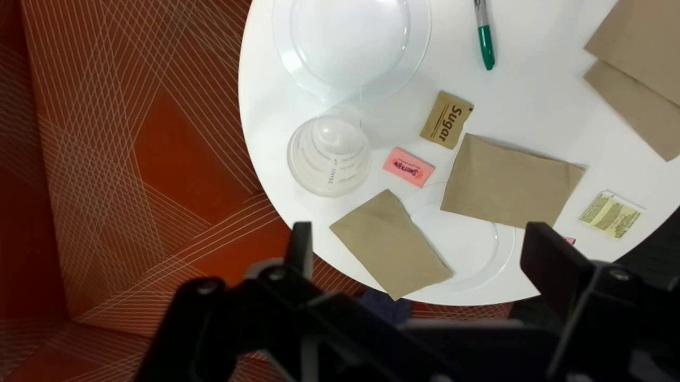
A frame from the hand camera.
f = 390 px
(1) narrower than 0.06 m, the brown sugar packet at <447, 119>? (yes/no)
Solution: Yes
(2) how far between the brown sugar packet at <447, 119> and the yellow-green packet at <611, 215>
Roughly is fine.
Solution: Around 0.26 m, point to point.
